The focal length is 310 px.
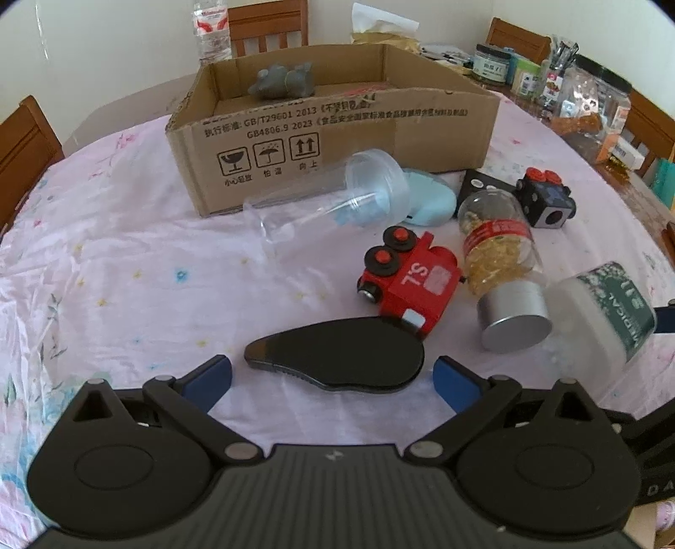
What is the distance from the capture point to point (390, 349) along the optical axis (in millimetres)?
145

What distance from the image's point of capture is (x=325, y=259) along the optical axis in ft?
0.635

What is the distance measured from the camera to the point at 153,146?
299 millimetres

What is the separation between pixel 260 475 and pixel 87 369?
0.166 m

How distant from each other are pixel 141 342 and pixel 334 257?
0.130 meters

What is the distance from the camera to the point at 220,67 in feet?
1.021

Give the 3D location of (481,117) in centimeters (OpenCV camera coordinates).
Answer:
(11.7, -13.2, 20.4)

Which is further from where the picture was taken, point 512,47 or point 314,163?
point 512,47

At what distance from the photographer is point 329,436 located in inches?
5.19

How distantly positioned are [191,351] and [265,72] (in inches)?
12.56

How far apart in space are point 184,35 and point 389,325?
134.3 centimetres

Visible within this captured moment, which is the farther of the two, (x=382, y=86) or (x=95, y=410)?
(x=382, y=86)

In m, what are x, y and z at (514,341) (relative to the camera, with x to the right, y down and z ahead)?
(0.093, 0.030, 0.141)

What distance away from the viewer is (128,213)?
225 mm

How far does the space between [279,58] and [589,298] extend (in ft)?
1.359

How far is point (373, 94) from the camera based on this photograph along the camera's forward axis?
0.176 metres

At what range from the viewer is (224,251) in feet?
0.653

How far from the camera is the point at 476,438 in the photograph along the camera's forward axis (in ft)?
0.211

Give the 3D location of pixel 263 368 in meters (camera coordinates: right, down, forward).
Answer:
(-0.035, 0.041, 0.149)

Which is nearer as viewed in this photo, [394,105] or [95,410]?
[95,410]

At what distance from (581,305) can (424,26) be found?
4.988 feet

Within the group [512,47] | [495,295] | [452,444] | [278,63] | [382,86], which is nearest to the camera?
[452,444]

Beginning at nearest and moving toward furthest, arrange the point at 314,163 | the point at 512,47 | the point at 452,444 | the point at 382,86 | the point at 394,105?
the point at 452,444 → the point at 394,105 → the point at 314,163 → the point at 382,86 → the point at 512,47
